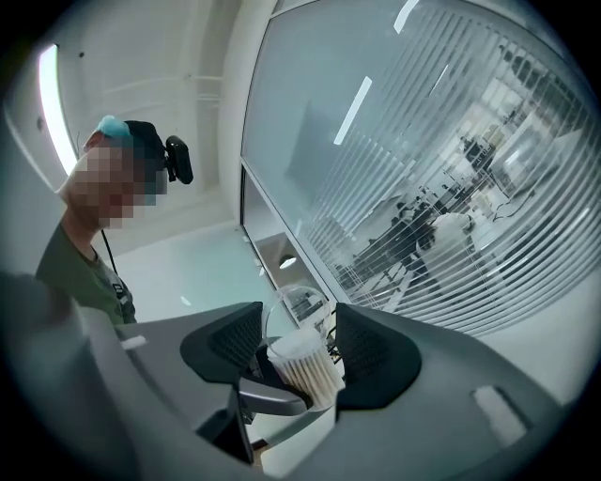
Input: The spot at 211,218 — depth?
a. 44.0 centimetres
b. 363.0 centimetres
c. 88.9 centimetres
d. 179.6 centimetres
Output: d
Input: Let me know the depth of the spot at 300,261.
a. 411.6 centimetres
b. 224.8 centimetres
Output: b
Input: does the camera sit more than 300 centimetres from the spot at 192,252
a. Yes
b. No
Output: b
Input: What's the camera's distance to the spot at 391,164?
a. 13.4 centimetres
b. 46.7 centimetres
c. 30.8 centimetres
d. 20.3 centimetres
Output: c
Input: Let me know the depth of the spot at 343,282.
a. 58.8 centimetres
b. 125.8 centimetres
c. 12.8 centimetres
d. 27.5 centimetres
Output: a
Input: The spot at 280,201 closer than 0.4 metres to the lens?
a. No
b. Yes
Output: a
